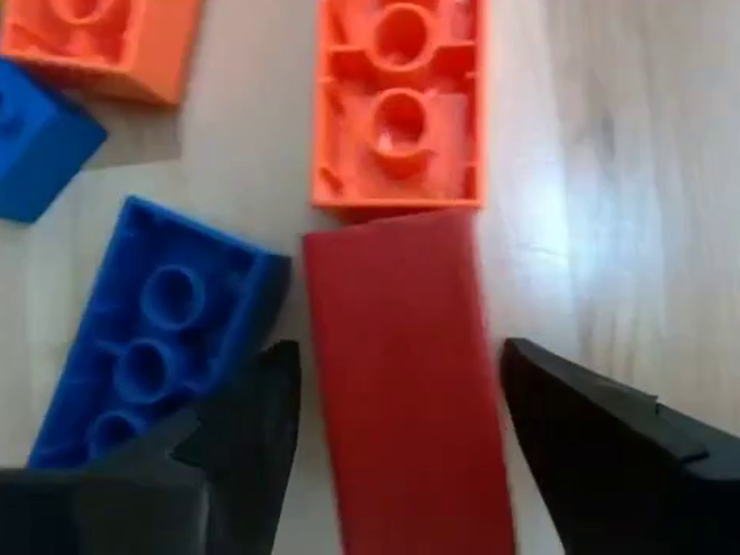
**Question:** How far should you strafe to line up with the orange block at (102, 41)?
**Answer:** left: 64 mm

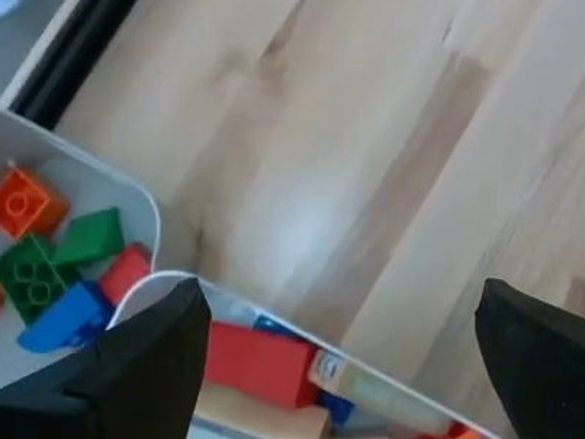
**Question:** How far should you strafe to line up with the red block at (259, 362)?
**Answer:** left: 29 mm

